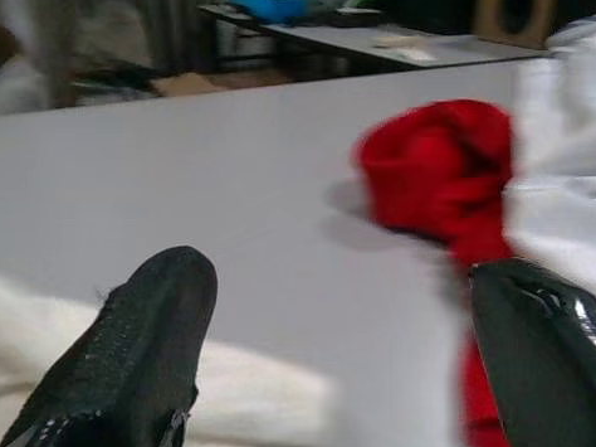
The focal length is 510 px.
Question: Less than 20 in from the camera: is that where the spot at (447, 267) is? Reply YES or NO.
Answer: YES

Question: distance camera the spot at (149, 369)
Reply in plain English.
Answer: The camera is separated from the spot at (149, 369) by 64 mm.

